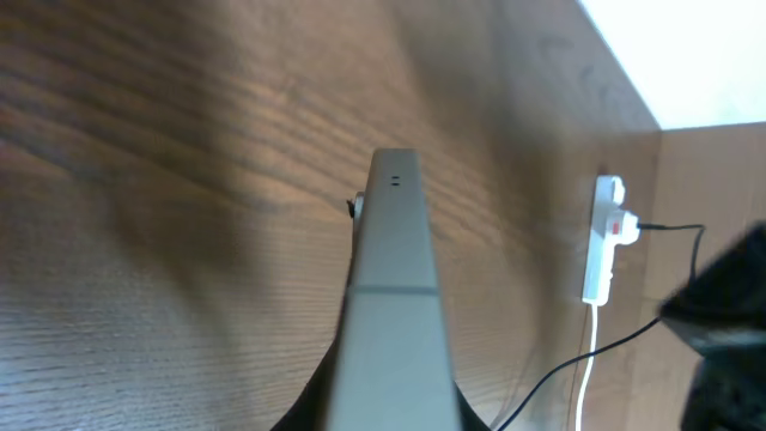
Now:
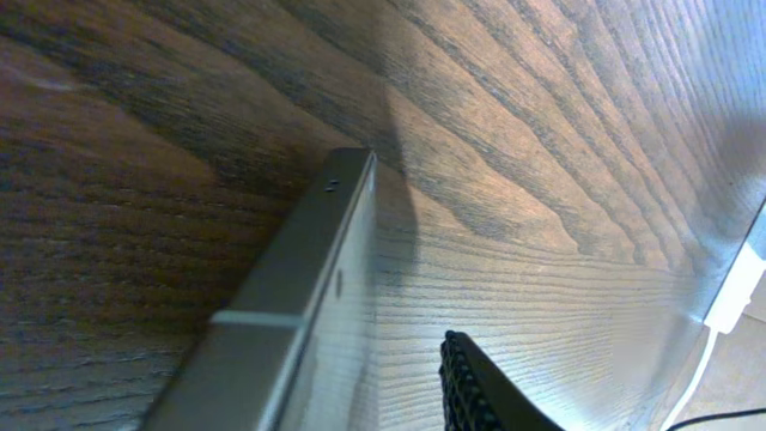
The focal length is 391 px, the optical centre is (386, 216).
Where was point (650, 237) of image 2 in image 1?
[445, 219]
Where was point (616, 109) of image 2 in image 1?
[350, 133]
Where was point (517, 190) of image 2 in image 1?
[277, 184]
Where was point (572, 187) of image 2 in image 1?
[331, 182]
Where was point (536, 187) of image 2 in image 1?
[295, 182]
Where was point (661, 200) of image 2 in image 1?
[441, 191]
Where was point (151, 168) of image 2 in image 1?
[35, 173]
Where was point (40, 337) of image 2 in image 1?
out of view
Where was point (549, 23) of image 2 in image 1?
[264, 94]
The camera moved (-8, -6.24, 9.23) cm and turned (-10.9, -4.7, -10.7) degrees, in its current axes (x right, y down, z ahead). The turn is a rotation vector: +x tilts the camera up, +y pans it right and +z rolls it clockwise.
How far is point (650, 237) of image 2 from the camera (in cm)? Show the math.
In image 1: (445, 219)
Lens distortion: small
Corrected for the turn = (445, 219) rotated by (10.9, 4.7, 10.7) degrees = (485, 158)
Disparity in x = 485 - 650 = -165 px
Pixels from centre = 485 - 386 = 99 px
Depth = (focal length × move right - pixels from centre × move ahead) / disparity = (391 × (-8) - 99 × 9.23) / (-165) = (-3128 - 913.77) / (-165) = -4041.77 / (-165) = 24.5 cm
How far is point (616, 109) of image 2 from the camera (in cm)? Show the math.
In image 1: (350, 133)
Lens distortion: small
Corrected for the turn = (350, 133) rotated by (10.9, 4.7, 10.7) degrees = (405, 49)
Disparity in x = 405 - 616 = -211 px
Pixels from centre = 405 - 386 = 19 px
Depth = (focal length × move right - pixels from centre × move ahead) / disparity = (391 × (-8) - 19 × 9.23) / (-211) = (-3128 - 175.37) / (-211) = -3303.37 / (-211) = 15.7 cm
